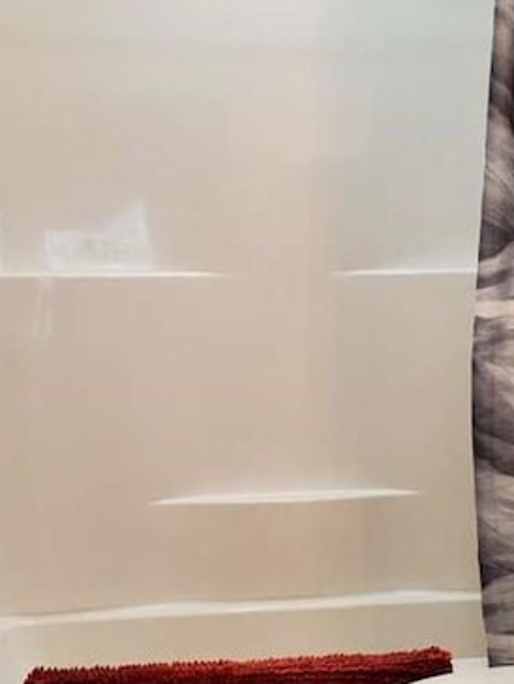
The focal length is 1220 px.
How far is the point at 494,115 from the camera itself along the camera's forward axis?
2194 millimetres

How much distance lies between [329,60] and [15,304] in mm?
959

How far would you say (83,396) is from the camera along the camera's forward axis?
2.94 meters

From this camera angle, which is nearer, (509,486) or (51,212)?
(509,486)

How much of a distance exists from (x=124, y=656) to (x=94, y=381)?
66cm

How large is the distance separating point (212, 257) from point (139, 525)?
2.22 ft

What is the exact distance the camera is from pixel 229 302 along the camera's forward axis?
2993 millimetres

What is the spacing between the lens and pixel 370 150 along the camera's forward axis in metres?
3.05

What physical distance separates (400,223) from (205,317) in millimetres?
541

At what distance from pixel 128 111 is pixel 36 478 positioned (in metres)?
0.90

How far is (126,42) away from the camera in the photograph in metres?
2.99

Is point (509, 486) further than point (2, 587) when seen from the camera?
No

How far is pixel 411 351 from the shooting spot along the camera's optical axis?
3.00 metres

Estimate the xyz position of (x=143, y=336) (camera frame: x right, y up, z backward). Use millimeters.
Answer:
(-270, 10, -2958)

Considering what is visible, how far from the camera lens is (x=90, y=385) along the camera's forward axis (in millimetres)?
2939

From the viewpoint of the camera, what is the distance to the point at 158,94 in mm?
3000

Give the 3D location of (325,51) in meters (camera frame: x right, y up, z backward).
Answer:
(0.17, 0.70, -3.03)

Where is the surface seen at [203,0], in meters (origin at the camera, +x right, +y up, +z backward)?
(-0.12, 0.81, -3.00)

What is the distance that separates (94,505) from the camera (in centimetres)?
293

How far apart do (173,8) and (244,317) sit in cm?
75

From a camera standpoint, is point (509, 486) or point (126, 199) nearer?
point (509, 486)
